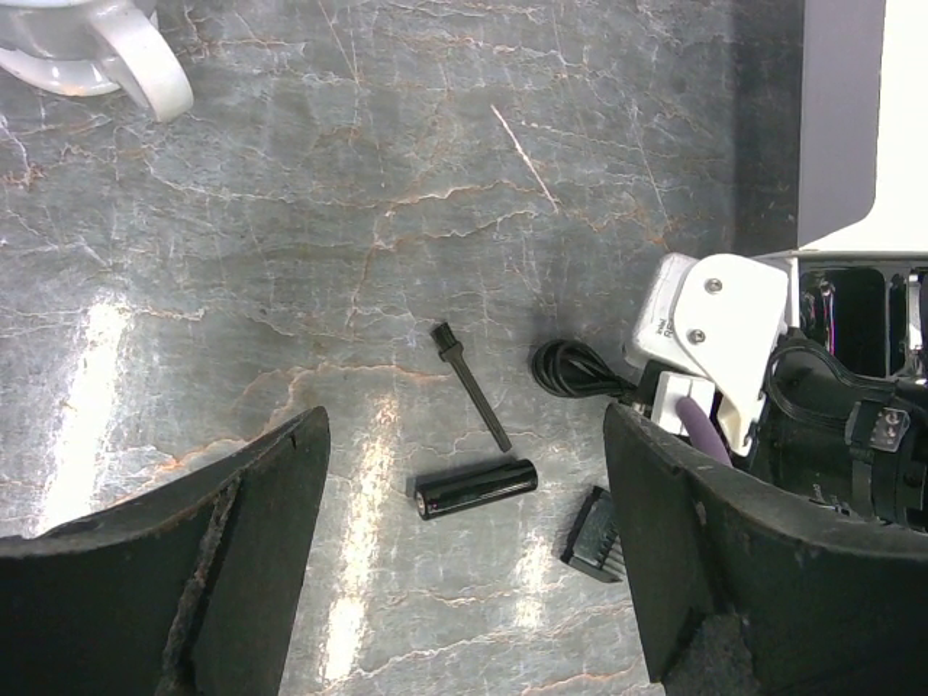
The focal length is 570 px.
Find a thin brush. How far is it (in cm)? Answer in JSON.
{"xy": [471, 383], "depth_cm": 30.6}
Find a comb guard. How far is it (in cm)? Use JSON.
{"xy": [595, 535], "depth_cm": 33.7}
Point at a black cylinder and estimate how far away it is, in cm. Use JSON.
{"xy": [477, 489], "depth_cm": 29.8}
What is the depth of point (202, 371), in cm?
25.1
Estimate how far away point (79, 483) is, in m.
0.232
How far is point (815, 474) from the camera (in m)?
0.229
